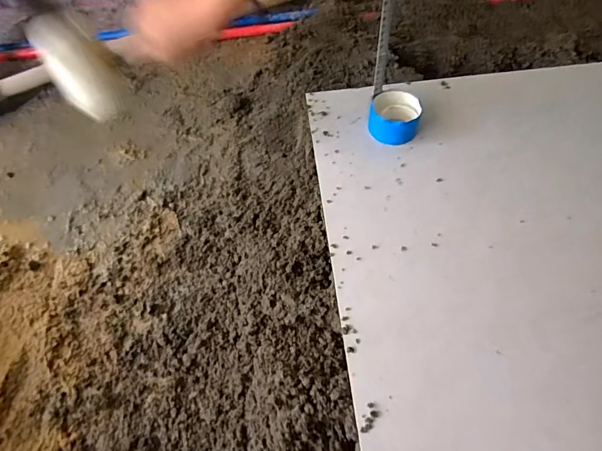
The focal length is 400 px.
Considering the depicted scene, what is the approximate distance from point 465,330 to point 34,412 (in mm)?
534

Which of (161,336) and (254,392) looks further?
(161,336)

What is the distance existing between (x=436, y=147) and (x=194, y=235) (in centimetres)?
39.7

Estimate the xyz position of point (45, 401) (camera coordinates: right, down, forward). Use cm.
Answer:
(-32.5, 22.3, 51.1)

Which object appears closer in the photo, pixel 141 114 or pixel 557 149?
pixel 557 149

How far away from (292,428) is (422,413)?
137 millimetres

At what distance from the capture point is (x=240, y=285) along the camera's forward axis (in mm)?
577

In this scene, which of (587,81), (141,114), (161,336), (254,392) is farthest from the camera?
(141,114)

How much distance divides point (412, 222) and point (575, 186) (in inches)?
9.04

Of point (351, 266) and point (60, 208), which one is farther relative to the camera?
point (60, 208)

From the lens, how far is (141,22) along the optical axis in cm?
46.1

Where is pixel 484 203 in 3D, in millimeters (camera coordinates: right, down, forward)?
(249, -30, 547)

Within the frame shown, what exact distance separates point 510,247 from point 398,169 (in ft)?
0.591

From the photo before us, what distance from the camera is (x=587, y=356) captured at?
1.420ft

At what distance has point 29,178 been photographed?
72.4cm

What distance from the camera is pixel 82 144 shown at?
75.4cm

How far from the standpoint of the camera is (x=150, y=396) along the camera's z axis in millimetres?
519

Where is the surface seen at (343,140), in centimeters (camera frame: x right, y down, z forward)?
(6.4, -13.0, 61.5)

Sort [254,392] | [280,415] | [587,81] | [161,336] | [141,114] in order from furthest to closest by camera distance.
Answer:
[141,114], [587,81], [161,336], [254,392], [280,415]

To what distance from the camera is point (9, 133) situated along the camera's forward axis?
0.779 metres

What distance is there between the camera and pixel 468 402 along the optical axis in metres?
0.417

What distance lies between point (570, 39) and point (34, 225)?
1.003 meters

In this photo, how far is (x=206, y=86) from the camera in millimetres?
834
